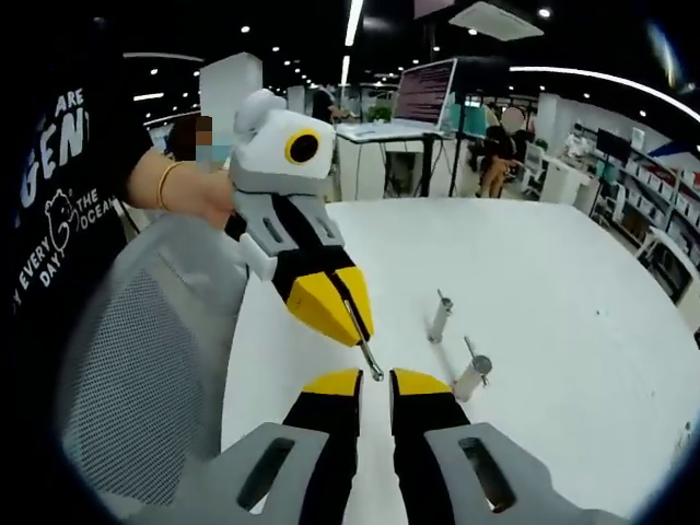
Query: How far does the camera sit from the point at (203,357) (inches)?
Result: 9 inches
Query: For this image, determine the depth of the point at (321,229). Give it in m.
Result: 0.17 metres
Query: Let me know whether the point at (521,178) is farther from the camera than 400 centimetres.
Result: no
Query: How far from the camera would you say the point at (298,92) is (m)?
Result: 3.82 metres
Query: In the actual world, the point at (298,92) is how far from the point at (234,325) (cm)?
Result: 538 centimetres
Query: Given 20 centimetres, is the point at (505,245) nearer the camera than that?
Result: no
